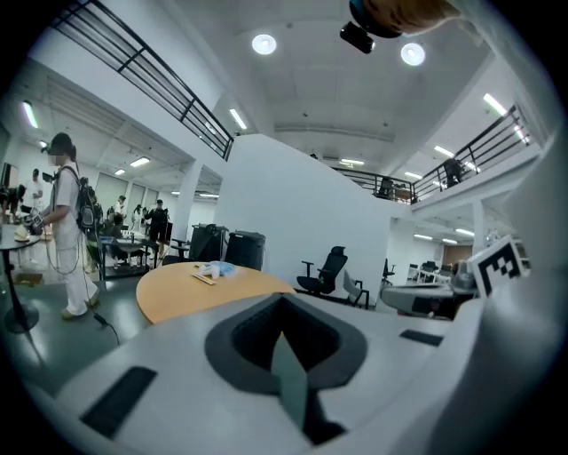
| the table @ [182, 289] camera distance | 0.57 m |
| the point at [209, 127]/the point at [208, 220] closer to camera | The point at [209, 127] |
| depth order the point at [185, 276] vs the point at [180, 218] - farther | The point at [180, 218] |
| greater camera distance (the point at [268, 148], the point at [382, 228]) | The point at [268, 148] |
| the point at [198, 235] depth from viewpoint | 2.07 m |
